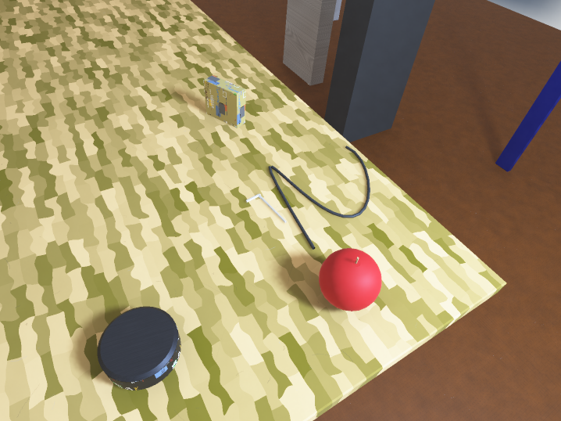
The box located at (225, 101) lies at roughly 71.7 centimeters from the camera.
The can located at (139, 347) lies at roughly 40.3 centimeters from the camera.
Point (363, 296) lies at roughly 44.2 centimeters from the camera.
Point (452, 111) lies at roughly 254.9 centimeters from the camera.
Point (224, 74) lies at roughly 89.0 centimeters from the camera.
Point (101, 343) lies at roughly 40.3 centimeters from the camera.
